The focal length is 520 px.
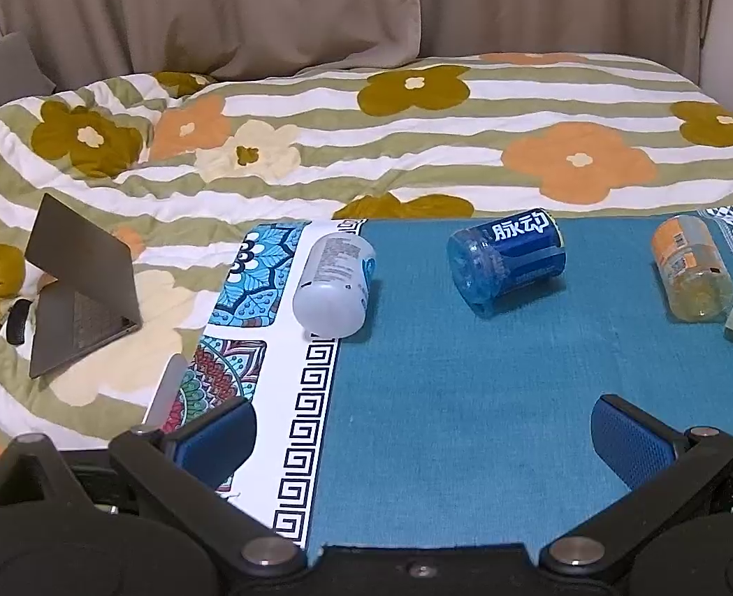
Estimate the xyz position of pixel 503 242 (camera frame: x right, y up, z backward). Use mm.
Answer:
(111, 45, -413)

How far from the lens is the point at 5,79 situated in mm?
1224

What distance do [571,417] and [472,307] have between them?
0.448ft

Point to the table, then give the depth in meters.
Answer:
[432,427], 0.375 meters

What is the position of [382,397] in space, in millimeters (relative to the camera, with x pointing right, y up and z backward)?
(12, -77, -400)

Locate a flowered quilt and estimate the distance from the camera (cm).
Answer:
(362, 126), 110.9 cm

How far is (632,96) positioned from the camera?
106.6cm

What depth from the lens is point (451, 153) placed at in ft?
3.203

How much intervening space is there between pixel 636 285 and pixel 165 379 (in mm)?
419

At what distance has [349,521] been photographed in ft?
1.088

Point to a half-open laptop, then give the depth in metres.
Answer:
(77, 280), 0.707 metres

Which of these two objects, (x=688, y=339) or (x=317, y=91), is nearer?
(x=688, y=339)

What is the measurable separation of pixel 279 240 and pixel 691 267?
1.344 feet

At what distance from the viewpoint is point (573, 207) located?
0.824 m

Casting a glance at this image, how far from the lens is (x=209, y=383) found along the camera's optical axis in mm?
430

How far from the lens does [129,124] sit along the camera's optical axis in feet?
4.245

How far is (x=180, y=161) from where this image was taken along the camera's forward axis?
1144 millimetres

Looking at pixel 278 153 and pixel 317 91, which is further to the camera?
pixel 317 91

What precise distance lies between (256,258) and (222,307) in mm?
73

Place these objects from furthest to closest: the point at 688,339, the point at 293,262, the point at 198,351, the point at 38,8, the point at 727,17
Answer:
the point at 38,8 > the point at 727,17 > the point at 293,262 > the point at 198,351 > the point at 688,339
